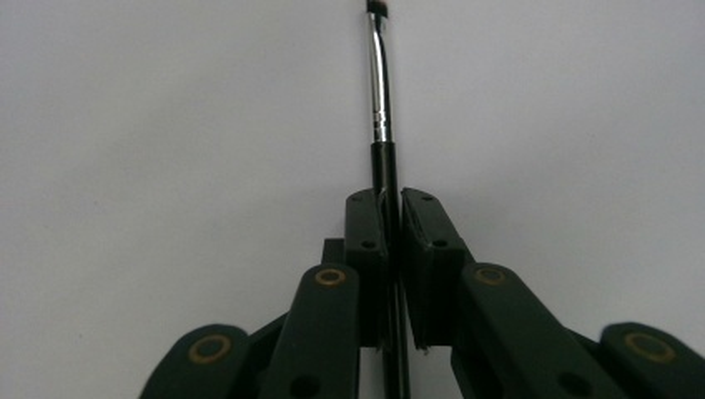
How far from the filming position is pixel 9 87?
0.391 ft

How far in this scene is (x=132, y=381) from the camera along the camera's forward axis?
0.111m

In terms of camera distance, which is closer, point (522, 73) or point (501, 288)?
point (501, 288)

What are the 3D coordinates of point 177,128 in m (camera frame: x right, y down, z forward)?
(-0.057, -0.023, 0.117)

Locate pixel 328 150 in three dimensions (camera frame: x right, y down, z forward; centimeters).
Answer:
(-0.8, -1.6, 11.5)

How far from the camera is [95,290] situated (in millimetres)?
113

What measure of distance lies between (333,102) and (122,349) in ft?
0.335

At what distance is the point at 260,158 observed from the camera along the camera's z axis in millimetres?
115

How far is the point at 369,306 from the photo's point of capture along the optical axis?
0.076 m

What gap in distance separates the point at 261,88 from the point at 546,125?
0.092m

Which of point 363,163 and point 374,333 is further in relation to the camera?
point 363,163

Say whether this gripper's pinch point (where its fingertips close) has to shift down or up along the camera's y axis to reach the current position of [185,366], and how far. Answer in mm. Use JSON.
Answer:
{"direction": "down", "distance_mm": 17}

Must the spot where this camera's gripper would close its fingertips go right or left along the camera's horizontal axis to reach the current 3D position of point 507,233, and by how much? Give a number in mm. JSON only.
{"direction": "right", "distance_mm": 38}

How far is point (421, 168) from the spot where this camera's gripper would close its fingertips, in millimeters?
21

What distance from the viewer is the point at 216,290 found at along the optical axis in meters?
0.112

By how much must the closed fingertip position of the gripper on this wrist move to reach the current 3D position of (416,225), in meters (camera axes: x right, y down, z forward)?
(0.005, -0.001, -0.031)

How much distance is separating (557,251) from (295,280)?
0.082 meters

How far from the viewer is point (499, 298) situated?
0.063 metres

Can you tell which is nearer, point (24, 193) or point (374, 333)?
point (374, 333)

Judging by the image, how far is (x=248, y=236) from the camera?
11.4 centimetres

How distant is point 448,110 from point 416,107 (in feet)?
0.033

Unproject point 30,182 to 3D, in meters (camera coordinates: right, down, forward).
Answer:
(-0.105, -0.006, 0.116)

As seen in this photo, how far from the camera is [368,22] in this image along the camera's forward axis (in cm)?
11.8

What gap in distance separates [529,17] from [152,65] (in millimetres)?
125

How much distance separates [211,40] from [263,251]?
0.072m
